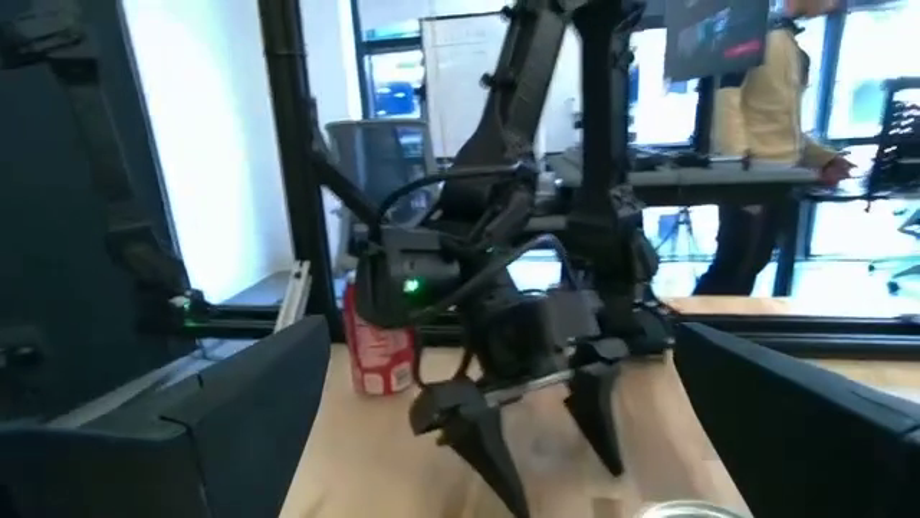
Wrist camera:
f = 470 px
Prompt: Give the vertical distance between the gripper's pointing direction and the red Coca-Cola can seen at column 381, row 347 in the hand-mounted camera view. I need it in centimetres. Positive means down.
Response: 18.0

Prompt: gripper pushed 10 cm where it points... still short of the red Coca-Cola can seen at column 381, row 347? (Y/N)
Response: Y

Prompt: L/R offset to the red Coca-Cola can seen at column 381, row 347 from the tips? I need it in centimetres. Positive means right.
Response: -9.5

